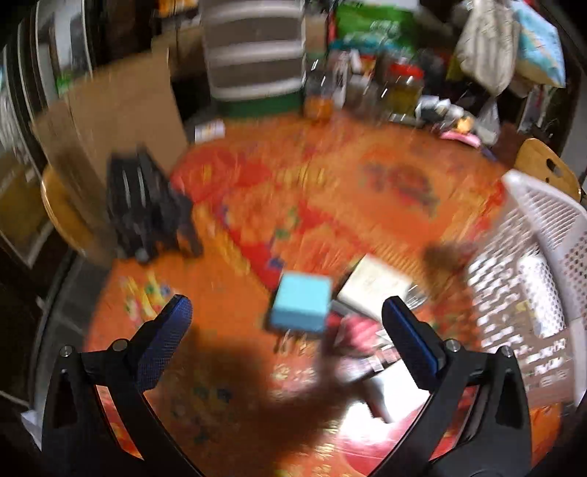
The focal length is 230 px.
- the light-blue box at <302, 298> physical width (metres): 0.042
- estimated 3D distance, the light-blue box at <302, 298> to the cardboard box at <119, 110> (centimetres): 30.0
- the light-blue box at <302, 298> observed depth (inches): 6.6
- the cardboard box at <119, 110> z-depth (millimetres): 191
